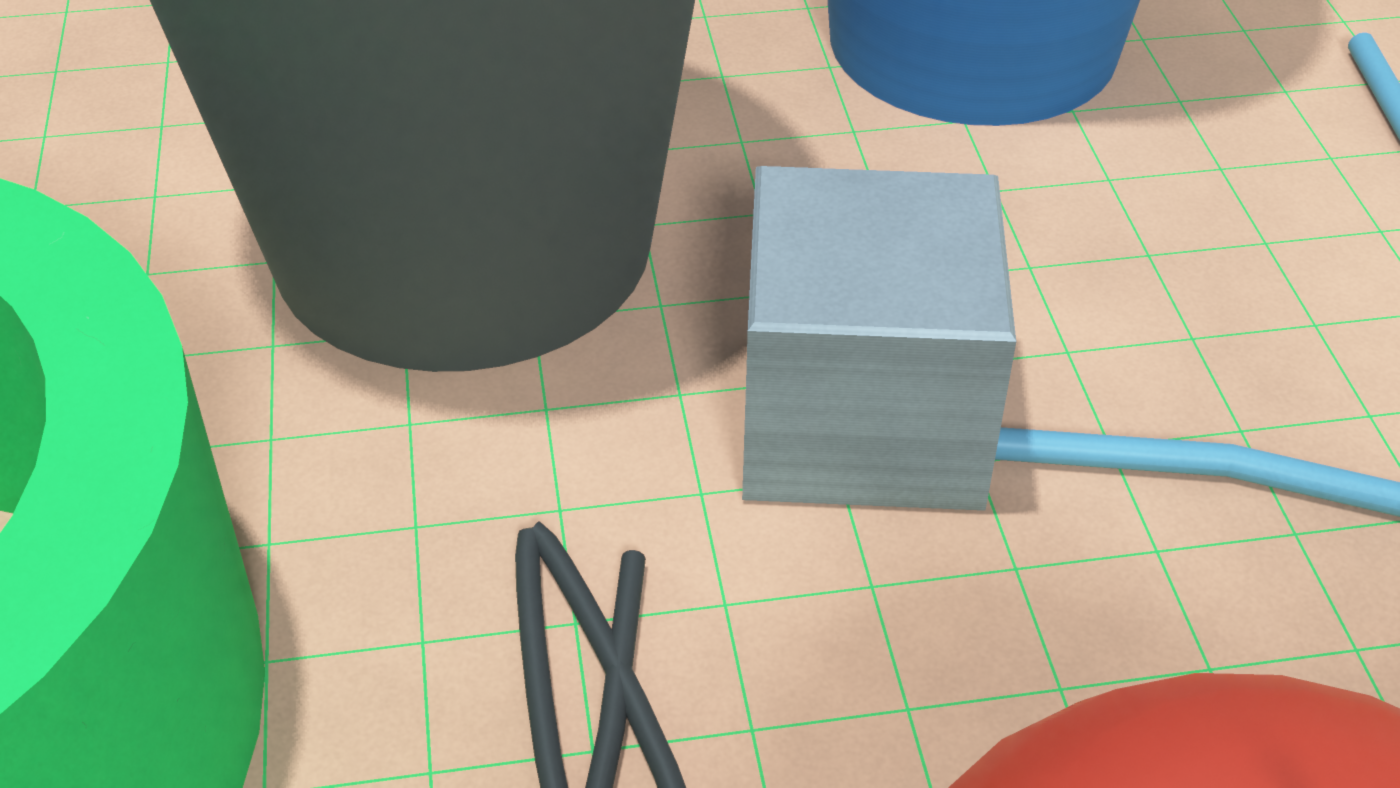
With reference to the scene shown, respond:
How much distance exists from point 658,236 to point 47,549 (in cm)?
13.0

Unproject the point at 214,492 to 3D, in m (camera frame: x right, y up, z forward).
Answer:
(-0.055, -0.011, 0.196)

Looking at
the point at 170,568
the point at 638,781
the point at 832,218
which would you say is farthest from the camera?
the point at 832,218

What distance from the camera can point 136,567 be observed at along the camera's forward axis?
170mm

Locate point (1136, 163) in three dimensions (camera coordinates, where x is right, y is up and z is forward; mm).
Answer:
(74, 39, 294)

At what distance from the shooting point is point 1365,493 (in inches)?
9.29

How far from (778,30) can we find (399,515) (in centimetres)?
13.1

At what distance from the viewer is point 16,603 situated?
0.17 meters

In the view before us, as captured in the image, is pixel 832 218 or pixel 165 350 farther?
pixel 832 218

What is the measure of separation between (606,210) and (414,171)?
32mm

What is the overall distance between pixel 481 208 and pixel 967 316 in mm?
65

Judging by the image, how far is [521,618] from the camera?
222 mm

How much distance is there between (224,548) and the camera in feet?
0.65

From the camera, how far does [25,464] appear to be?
226 mm

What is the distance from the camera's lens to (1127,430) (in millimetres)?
249

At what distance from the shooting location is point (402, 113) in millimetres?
215

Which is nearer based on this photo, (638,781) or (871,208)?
(638,781)

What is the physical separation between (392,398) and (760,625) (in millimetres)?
67

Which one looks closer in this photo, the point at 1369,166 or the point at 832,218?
the point at 832,218

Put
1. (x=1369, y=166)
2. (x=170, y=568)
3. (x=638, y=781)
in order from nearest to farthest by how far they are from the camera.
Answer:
(x=170, y=568), (x=638, y=781), (x=1369, y=166)

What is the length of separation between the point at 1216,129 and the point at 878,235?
10.1 cm

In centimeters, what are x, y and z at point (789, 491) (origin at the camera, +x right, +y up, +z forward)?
(1.2, -1.3, 23.7)

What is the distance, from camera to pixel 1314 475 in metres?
0.24
